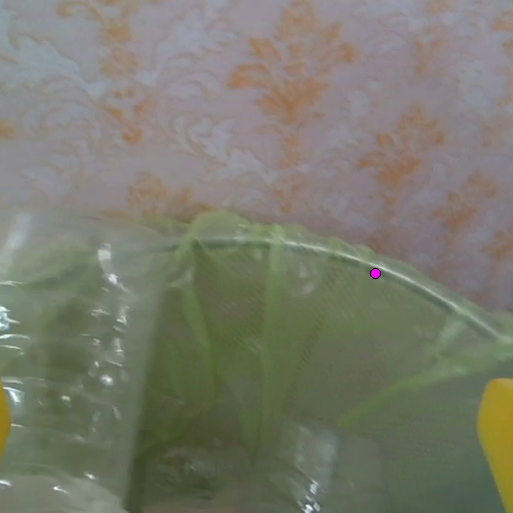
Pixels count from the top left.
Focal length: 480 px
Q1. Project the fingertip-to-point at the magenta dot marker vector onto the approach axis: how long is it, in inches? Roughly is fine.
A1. 4 inches

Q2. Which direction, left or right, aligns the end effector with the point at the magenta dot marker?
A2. right

